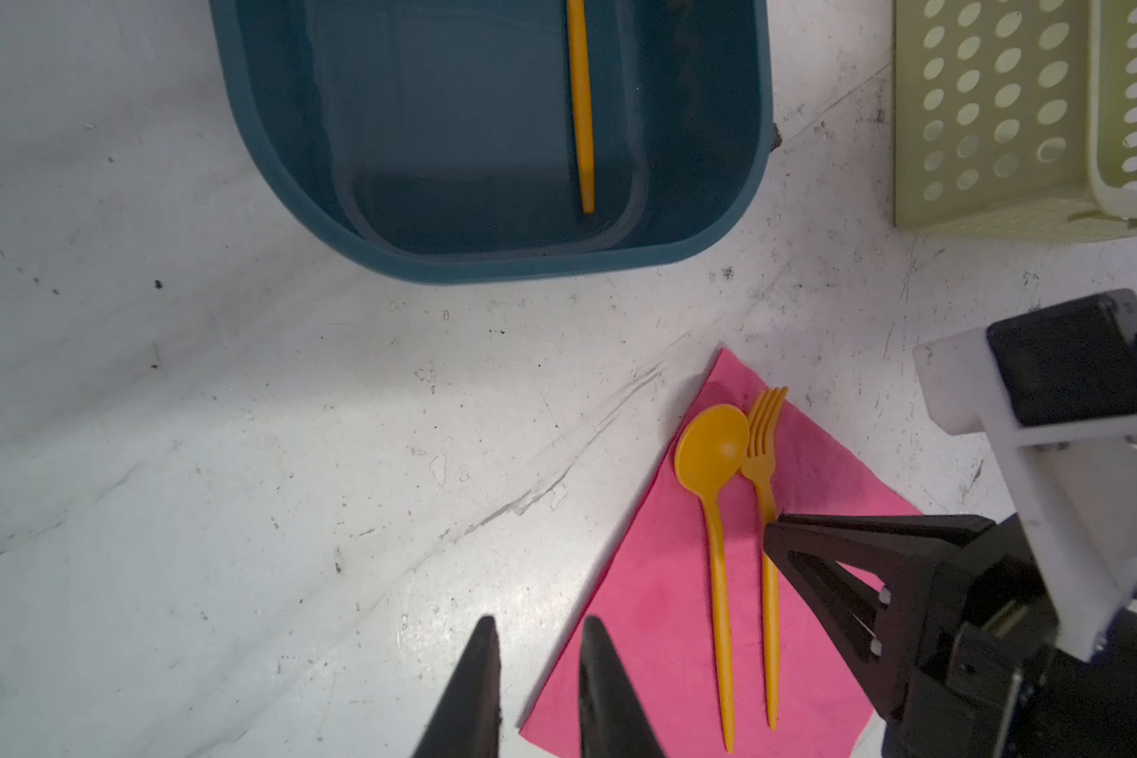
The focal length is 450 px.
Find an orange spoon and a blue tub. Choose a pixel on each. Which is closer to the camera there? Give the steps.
Orange spoon: at (714, 452), depth ≈ 21.6 cm
Blue tub: at (737, 137), depth ≈ 15.9 cm
Compare the depths: 15.9 < 21.6
Closer: blue tub
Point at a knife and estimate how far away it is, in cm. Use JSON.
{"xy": [580, 103], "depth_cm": 19.5}
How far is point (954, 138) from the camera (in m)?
0.227
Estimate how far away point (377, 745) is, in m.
0.187
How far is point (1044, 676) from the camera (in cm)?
12.9
